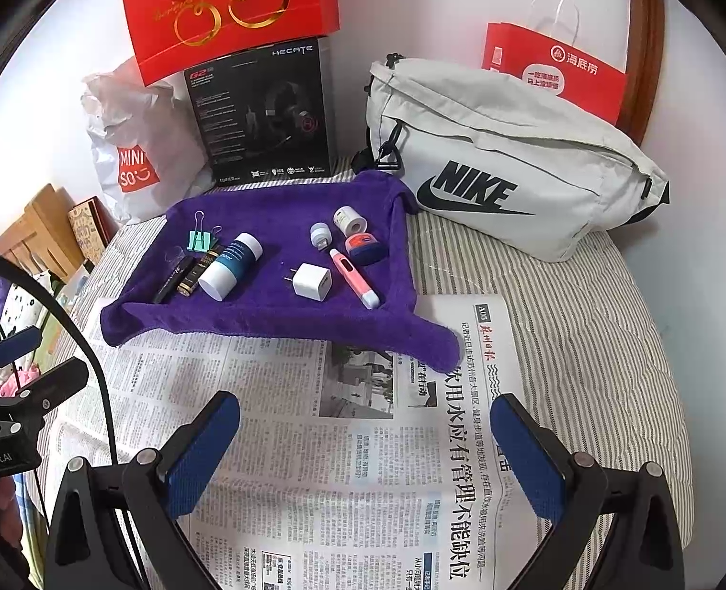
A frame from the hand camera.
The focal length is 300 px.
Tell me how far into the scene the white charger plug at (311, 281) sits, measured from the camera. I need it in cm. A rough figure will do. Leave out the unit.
28
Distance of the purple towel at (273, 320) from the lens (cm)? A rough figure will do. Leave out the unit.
25
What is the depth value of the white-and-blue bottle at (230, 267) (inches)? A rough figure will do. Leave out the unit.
11
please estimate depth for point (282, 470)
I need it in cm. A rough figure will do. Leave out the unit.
19
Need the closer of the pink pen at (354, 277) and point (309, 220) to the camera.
pink pen at (354, 277)
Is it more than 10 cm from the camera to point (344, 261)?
yes
